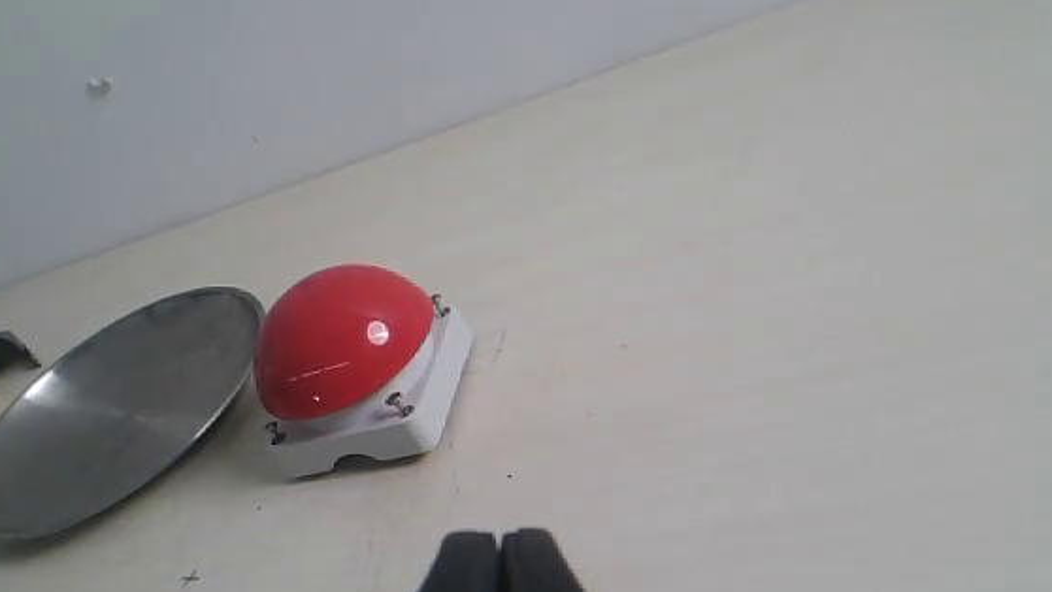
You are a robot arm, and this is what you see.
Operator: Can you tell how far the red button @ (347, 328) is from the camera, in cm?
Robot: 40.9 cm
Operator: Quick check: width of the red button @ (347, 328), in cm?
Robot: 8.8 cm
